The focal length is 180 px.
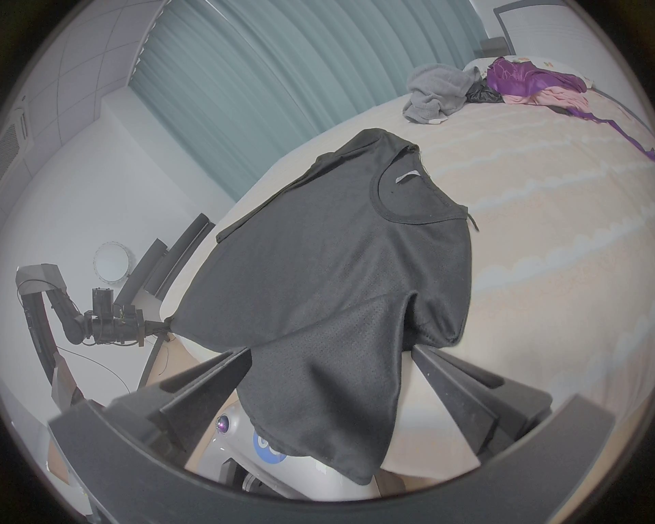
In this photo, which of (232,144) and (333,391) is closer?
(333,391)

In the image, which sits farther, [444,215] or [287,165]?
[287,165]

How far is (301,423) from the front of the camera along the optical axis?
0.091 metres

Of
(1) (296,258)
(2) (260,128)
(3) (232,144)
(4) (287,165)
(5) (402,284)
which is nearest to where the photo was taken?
(5) (402,284)

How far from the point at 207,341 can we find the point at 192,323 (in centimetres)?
11.4

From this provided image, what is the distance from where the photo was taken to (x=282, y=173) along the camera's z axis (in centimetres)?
72.3

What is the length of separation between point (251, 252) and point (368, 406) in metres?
0.299

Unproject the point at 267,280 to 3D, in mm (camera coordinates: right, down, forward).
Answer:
(-77, 24, 223)

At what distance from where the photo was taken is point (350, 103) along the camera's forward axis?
113.8 centimetres

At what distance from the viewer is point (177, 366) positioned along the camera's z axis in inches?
42.66

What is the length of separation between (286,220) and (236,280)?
0.446ft

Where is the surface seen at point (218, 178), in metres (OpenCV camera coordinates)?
(-1.547, -1.189, 2.136)

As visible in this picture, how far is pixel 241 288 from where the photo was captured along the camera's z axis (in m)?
0.254

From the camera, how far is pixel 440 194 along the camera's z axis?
0.152m

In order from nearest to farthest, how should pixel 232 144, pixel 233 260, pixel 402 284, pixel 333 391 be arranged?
pixel 333 391, pixel 402 284, pixel 233 260, pixel 232 144

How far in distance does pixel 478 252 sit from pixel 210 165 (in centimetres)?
283.4

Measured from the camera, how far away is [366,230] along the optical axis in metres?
0.182

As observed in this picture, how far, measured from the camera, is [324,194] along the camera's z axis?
0.957ft

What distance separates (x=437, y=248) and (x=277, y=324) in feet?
0.513

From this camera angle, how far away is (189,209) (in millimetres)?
1880

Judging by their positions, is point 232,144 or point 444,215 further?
point 232,144

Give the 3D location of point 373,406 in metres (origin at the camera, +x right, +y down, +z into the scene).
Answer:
(0.026, 0.082, 0.081)
